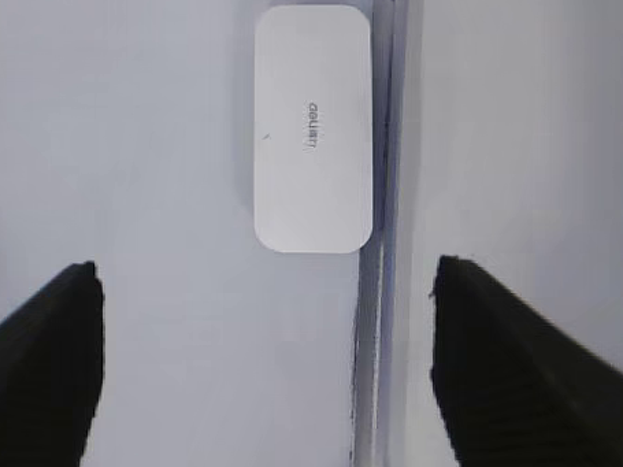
How wide should I open the fingers to get around the white eraser at 314,85? Tell me briefly. -> Around 6.0 cm across.
Measure longest side of the white eraser at 314,85. Tell me briefly. -> 12.9 cm, roughly.
Need depth of the white eraser at 314,85 from the camera. Answer in a sentence. -> It's 34.7 cm away.
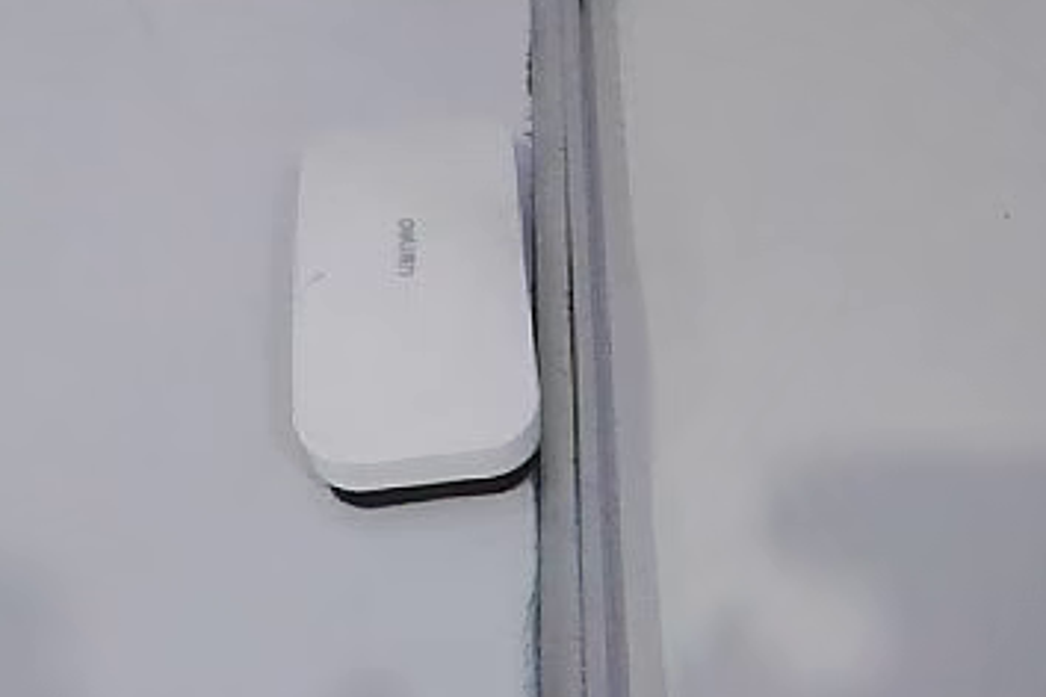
Need depth of the white eraser at 412,326 from the camera. Answer in a sentence. -> It's 37.1 cm away.
